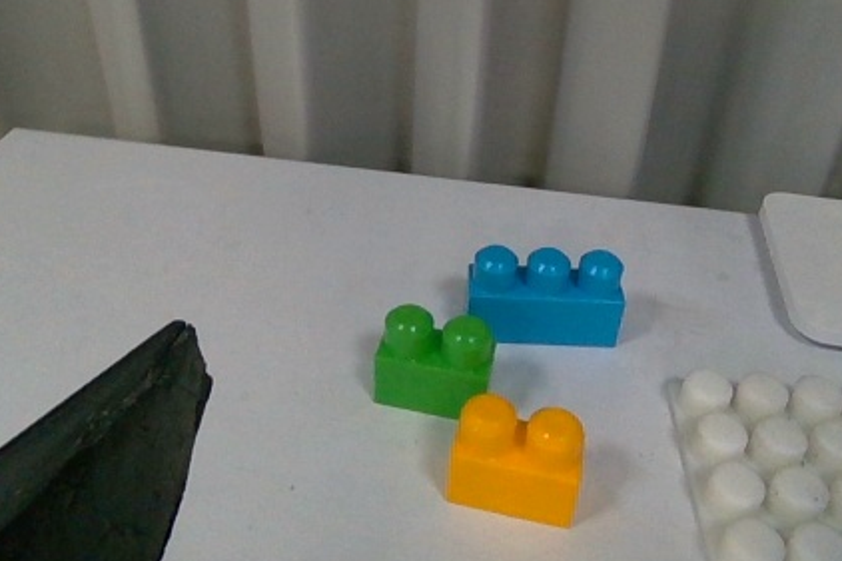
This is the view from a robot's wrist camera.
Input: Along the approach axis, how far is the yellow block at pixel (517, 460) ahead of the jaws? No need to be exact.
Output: 19 centimeters
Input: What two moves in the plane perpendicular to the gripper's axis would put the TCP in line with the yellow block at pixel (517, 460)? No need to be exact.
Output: right: 2 centimeters, then down: 23 centimeters
